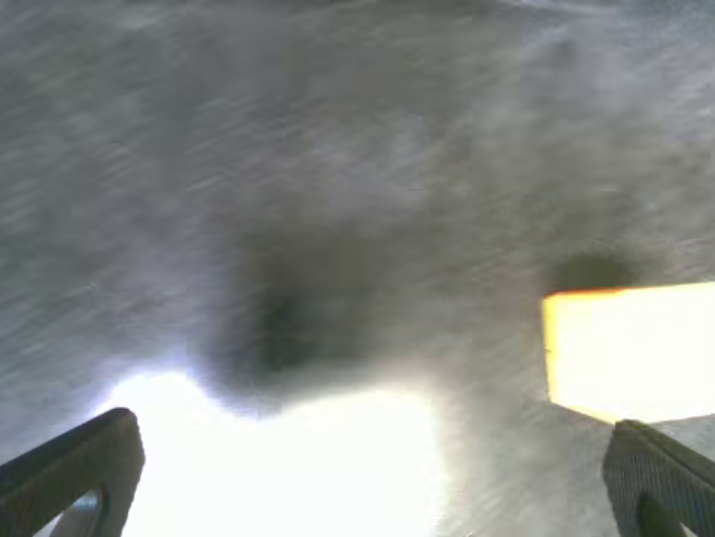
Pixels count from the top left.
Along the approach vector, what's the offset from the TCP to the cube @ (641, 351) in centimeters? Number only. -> 7.9
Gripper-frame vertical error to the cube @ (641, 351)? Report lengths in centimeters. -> 4.1 down
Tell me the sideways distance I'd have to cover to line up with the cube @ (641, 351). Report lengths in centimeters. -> 10.1 to the right
